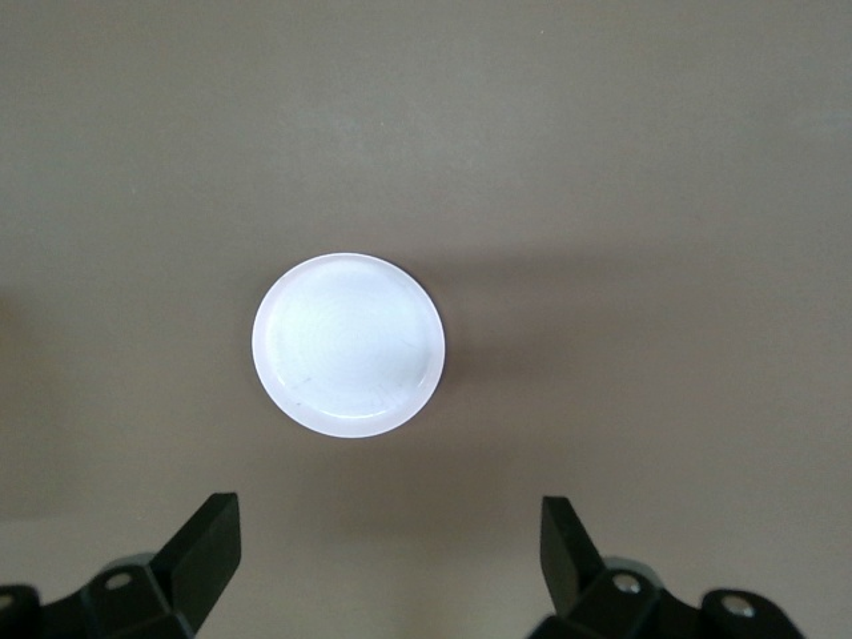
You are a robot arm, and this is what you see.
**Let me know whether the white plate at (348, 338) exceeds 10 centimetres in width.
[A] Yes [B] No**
A

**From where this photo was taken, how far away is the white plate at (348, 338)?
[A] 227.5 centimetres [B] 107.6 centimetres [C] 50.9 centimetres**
C

